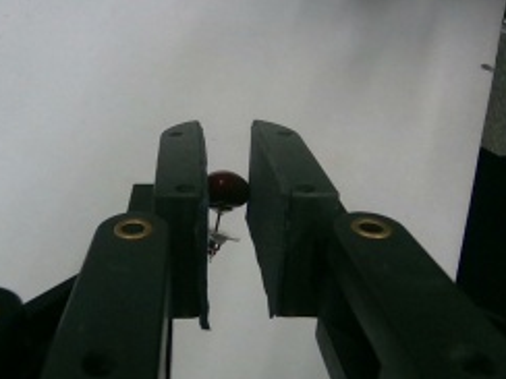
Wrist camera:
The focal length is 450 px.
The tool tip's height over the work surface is 8.3 cm.
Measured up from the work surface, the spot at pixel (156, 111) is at 0.0 cm.
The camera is 18.5 cm above the work surface.
